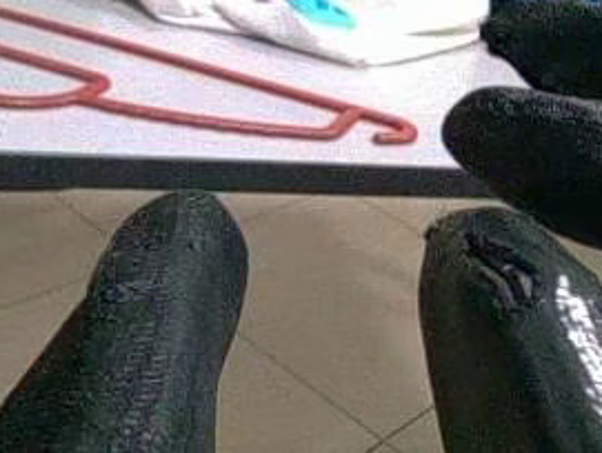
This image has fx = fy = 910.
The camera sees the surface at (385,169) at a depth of 42.3 centimetres.
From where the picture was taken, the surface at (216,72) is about 45.6 centimetres away.
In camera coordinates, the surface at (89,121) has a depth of 39.4 centimetres.
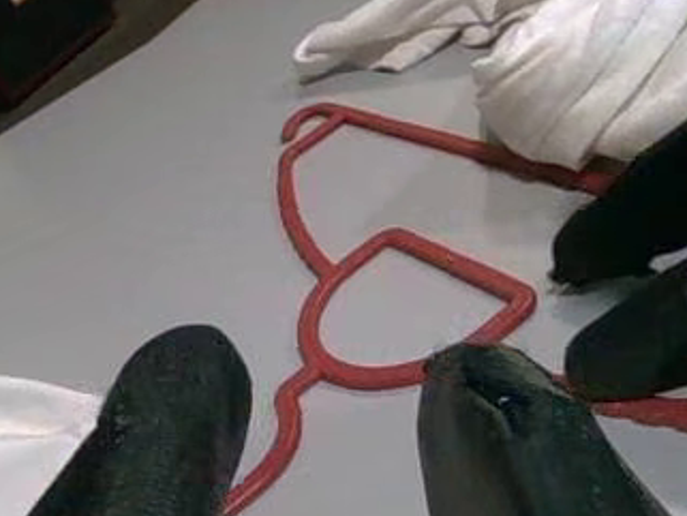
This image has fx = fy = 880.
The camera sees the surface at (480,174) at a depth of 33.3 centimetres.
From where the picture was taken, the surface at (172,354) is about 9.0 centimetres away.
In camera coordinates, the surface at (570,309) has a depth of 25.4 centimetres.
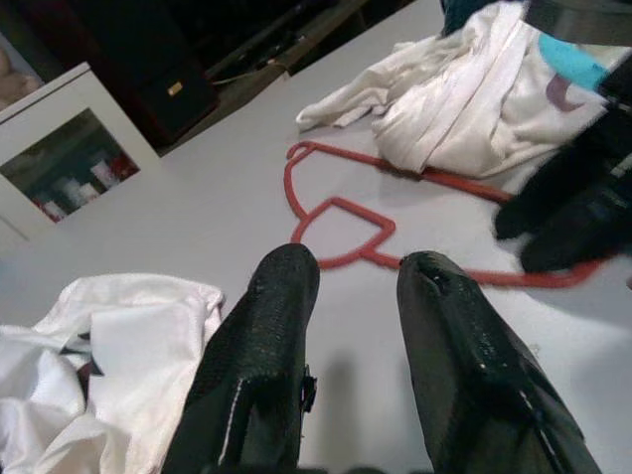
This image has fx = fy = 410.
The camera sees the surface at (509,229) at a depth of 21.1 centimetres.
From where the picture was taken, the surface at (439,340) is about 6.8 centimetres away.
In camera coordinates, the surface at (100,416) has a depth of 23.2 centimetres.
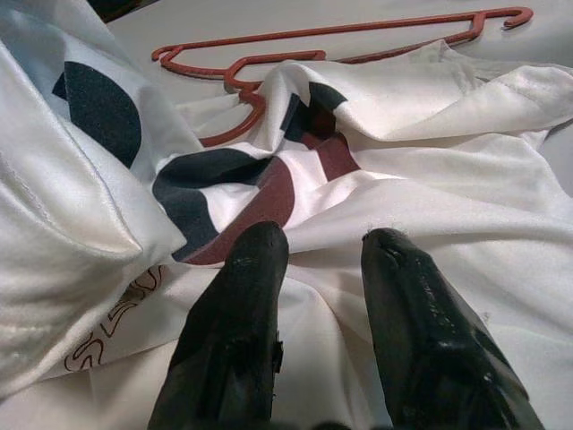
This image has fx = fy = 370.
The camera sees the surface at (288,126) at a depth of 19.4 centimetres.
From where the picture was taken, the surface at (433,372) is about 6.0 centimetres away.
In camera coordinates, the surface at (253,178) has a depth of 17.5 centimetres.
